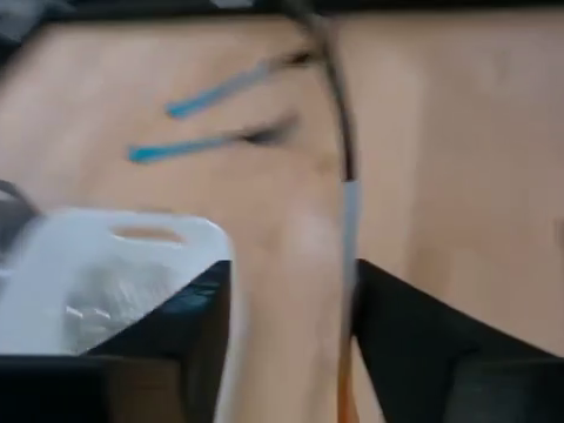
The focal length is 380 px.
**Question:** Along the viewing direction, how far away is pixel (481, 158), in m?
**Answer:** 0.307 m or so.

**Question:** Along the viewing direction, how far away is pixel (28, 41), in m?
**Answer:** 0.518 m or so.

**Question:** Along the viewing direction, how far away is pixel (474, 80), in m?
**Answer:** 0.351 m or so.

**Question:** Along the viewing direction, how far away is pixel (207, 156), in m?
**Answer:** 0.353 m or so.

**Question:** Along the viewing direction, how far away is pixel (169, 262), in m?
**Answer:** 0.271 m or so.

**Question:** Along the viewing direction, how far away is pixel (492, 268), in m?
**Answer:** 0.260 m or so.

